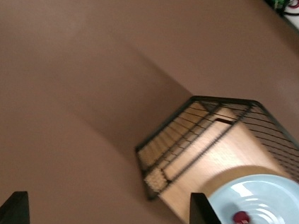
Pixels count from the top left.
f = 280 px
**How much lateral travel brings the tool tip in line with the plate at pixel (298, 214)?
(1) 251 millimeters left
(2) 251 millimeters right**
(2)

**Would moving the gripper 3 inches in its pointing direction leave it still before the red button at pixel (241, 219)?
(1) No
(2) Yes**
(2)

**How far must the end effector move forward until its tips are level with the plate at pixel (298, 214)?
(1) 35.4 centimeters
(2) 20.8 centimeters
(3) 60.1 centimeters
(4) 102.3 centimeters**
(2)

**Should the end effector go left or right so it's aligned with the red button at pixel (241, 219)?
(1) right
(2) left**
(1)

